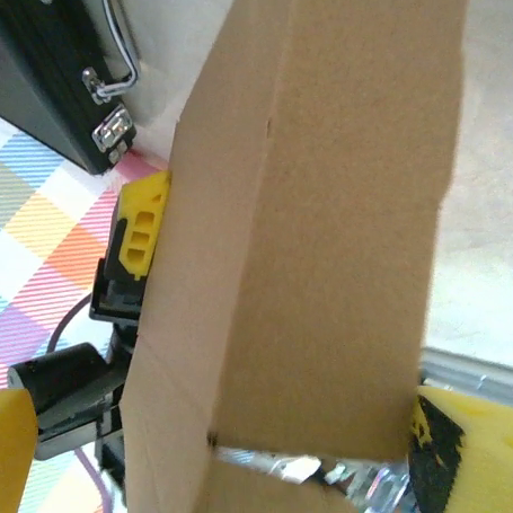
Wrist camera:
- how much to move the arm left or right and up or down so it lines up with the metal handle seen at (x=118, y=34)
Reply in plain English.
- The offset is 63mm to the left and 68mm up.
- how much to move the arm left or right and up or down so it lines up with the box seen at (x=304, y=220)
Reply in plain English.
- The offset is 16mm to the right and 40mm up.
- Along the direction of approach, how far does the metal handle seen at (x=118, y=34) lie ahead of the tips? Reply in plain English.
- Close to 259mm.
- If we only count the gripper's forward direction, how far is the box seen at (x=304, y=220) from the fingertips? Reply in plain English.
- About 9mm.
